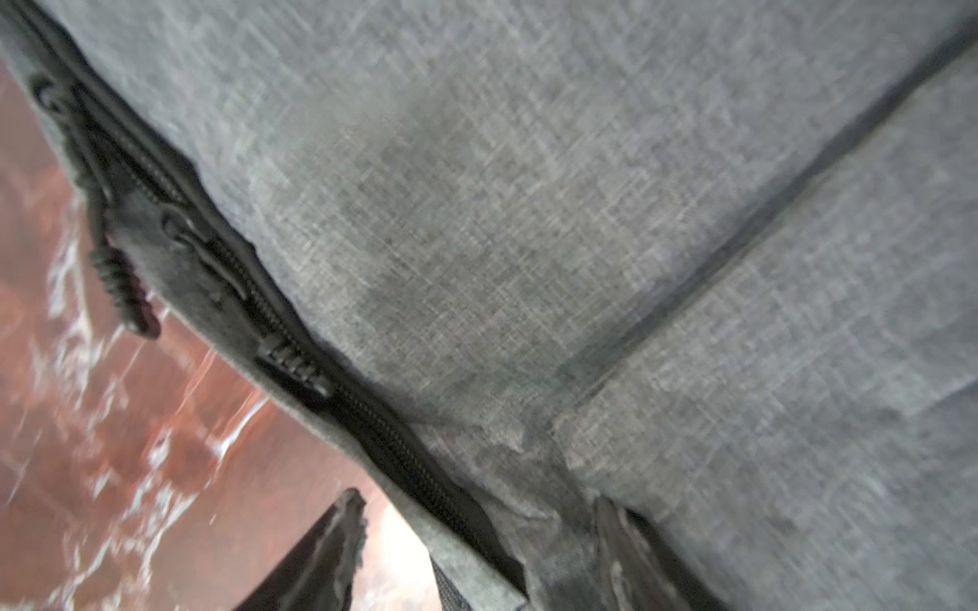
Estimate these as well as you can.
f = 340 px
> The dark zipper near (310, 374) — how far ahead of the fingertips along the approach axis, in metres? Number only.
0.019
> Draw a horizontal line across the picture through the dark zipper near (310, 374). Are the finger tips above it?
no
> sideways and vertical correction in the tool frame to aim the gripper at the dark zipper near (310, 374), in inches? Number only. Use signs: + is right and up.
-2.0, 1.0
